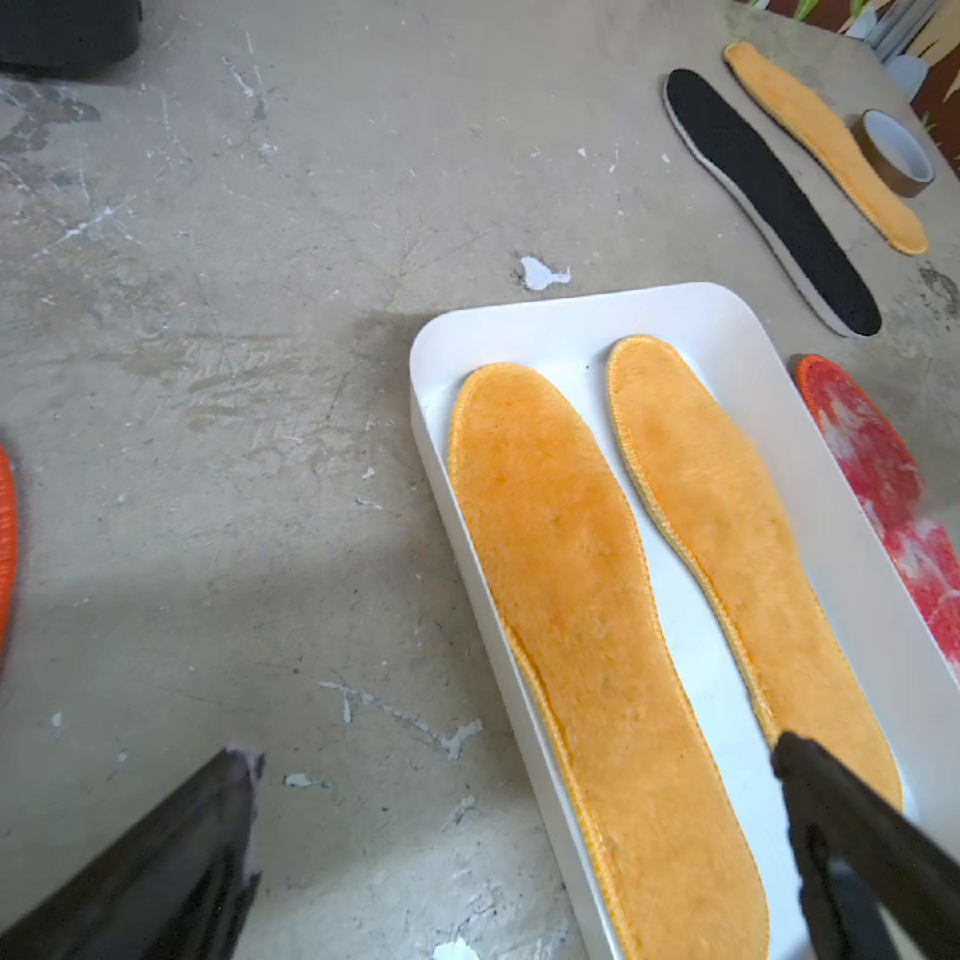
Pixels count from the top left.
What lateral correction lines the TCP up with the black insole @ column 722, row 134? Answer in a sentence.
Laterally, the black insole lies away from the gripper tips by 147 millimetres to the right.

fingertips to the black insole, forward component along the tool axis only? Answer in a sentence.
The along-axis distance from the fingertips to the black insole works out to 405 millimetres.

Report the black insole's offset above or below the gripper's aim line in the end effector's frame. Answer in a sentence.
For the arm to point straight at the black insole, its up/down shift in the gripper's own frame is 117 millimetres up.

